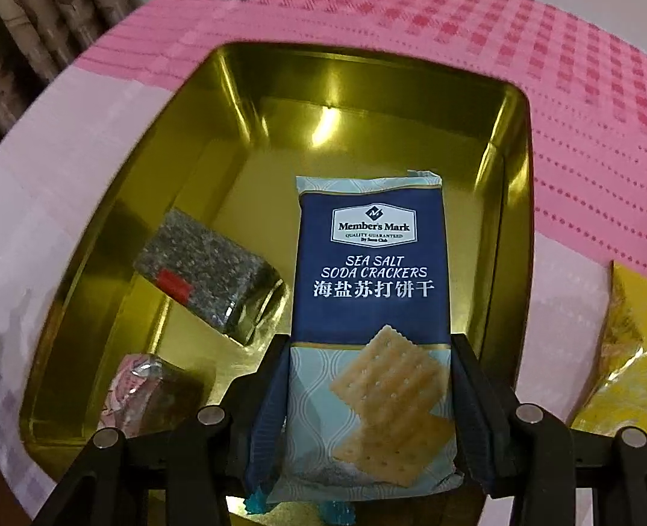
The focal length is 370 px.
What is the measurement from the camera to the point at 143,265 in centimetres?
15.4

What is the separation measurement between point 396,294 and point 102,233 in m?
0.131

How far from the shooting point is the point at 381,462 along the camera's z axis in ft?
0.317

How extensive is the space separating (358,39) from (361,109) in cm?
9.2

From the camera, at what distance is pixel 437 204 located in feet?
0.410

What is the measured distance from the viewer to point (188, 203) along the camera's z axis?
0.196 m

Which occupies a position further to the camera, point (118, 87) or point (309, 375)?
point (118, 87)

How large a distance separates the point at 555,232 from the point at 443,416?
0.129 m

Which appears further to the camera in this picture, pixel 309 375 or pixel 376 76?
pixel 376 76

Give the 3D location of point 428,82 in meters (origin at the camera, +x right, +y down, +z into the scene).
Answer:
(0.052, -0.094, 0.171)

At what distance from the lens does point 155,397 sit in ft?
0.429

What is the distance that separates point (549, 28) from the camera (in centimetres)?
25.0

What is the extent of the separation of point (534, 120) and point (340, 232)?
0.170 metres

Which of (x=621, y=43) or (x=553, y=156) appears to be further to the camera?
(x=621, y=43)

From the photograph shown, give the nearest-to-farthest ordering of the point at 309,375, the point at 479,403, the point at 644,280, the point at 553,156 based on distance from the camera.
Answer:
the point at 479,403, the point at 309,375, the point at 644,280, the point at 553,156

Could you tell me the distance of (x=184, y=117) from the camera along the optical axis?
0.181 meters

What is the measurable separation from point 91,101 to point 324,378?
1.034ft

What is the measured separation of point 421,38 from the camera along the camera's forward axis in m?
0.244

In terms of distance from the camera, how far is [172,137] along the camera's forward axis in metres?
0.178

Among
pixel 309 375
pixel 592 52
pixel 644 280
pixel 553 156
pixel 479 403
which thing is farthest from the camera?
pixel 592 52

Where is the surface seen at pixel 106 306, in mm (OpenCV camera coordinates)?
(-108, 22, 160)

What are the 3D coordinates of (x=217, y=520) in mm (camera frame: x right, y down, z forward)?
(-20, 45, 51)
